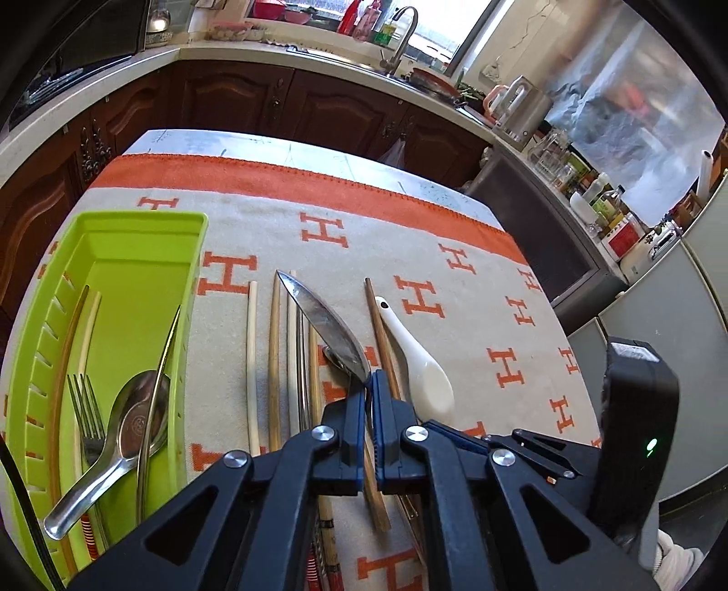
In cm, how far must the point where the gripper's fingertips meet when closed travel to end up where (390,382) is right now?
8.0

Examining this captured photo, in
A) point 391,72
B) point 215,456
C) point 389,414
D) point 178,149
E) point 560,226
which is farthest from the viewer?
point 391,72

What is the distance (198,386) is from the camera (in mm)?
149

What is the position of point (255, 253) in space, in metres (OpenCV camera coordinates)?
(-0.091, -0.047, 0.225)

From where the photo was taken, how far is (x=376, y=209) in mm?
335

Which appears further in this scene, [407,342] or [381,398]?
[407,342]

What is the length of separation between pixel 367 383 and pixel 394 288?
16.2 cm

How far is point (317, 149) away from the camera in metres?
0.391

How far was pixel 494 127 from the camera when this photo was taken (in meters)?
0.880

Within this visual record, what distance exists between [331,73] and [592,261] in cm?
87.1

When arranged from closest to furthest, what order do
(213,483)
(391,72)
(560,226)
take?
(213,483) < (560,226) < (391,72)

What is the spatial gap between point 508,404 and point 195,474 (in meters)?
0.271

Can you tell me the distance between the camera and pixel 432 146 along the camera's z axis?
849 mm

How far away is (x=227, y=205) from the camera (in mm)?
242

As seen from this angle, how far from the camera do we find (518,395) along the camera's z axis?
252 mm

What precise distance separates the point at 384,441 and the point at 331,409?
0.027 metres

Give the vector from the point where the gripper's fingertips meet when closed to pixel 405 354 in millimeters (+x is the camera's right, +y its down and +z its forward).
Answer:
(33, 1, 83)

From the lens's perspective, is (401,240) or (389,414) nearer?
(389,414)

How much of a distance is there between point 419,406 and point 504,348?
152 millimetres

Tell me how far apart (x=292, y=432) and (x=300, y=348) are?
5.9 cm

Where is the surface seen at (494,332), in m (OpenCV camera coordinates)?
(0.149, 0.028, 0.292)

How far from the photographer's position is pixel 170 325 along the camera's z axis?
0.159 m

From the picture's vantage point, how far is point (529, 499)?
2.02 inches

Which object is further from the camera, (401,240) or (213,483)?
(401,240)

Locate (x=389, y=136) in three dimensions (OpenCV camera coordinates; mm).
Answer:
(89, -567, 795)

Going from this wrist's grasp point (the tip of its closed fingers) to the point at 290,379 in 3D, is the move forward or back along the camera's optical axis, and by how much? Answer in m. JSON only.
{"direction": "forward", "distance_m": 0.046}

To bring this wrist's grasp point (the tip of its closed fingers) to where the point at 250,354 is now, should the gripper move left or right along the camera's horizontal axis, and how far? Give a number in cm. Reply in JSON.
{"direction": "left", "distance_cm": 7.4}
